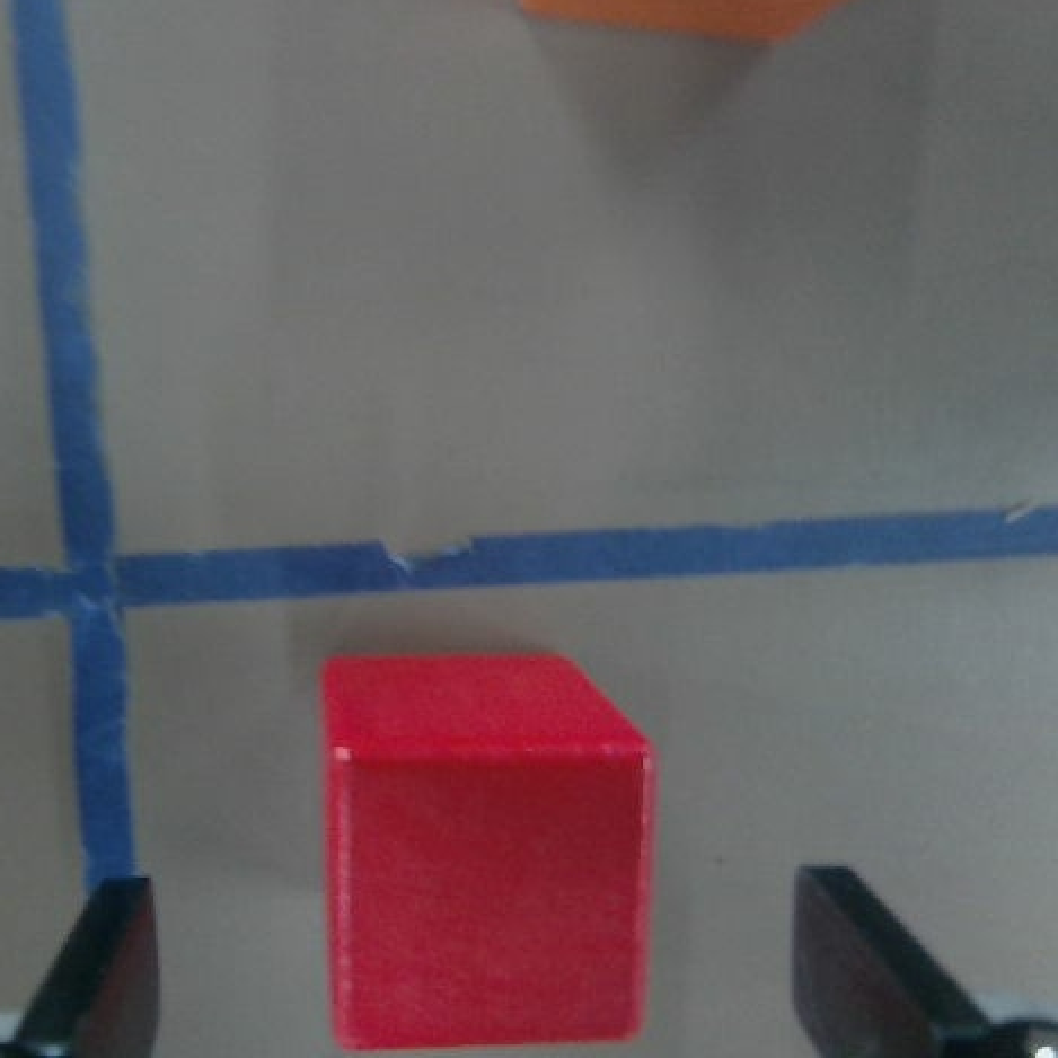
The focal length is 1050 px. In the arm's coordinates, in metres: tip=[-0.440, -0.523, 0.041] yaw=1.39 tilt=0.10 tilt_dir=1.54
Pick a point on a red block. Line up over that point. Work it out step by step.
Red block: at (492, 788)
Going straight down, the gripper lands at: (466, 895)
Error right in the image ≈ 0.003 m
Error up in the image ≈ 0.019 m
Image right, in the arm's axes = (cos(yaw), sin(yaw)) = (cos(1.39), sin(1.39)) = (0.180, 0.984)
Image up, in the arm's axes = (-sin(yaw), cos(yaw)) = (-0.984, 0.180)
Move = error right × image right + error up × image up = 0.003 × (0.180, 0.984) + 0.019 × (-0.984, 0.180) = (-0.018, 0.006) m
Goal = tip + move = (-0.440, -0.523) + (-0.018, 0.006) = (-0.458, -0.517) m
Distance to move = √((-0.018)² + 0.006²) = 0.019 m
Lined up already (within 0.02 m)? 0.019 < 0.02, so yes
